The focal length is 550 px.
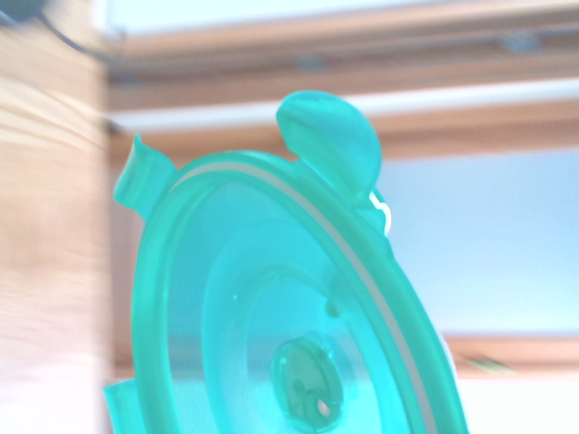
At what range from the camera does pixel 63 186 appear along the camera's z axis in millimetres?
548

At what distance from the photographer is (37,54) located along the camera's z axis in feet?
1.685

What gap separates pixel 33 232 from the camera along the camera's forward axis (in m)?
0.507

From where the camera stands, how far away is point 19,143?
19.29 inches

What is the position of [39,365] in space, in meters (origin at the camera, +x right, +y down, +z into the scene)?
(-0.228, 0.140, 0.503)

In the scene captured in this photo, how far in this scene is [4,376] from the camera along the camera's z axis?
0.460 m

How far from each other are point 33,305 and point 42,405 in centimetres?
9.3

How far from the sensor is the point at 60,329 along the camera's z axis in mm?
533

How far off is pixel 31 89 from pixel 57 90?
1.52 inches

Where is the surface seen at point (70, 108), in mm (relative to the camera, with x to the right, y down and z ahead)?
(-224, -105, 561)

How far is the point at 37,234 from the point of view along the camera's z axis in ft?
1.674

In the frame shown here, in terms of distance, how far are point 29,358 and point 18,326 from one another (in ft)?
0.108

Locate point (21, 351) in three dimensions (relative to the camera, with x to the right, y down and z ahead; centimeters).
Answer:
(-23.4, 12.1, 48.1)

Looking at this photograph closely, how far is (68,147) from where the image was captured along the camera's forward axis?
559 millimetres

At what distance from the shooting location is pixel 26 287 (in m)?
0.492
